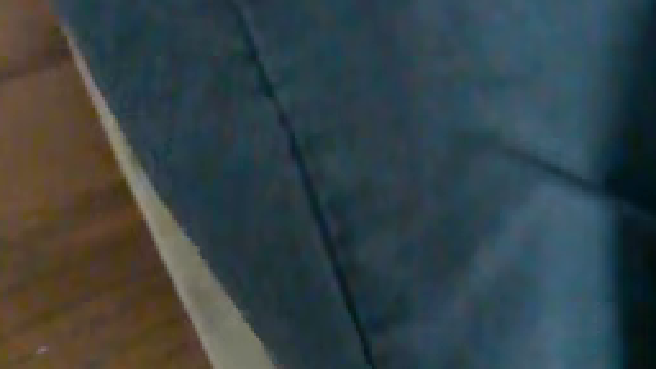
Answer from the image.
the surface at (160, 21) to the surface at (429, 278) dist (centimeters) = 4.6
the surface at (249, 162) depth from viewpoint (centimeters) = 10.7
the surface at (536, 347) depth estimate (centimeters) = 10.7
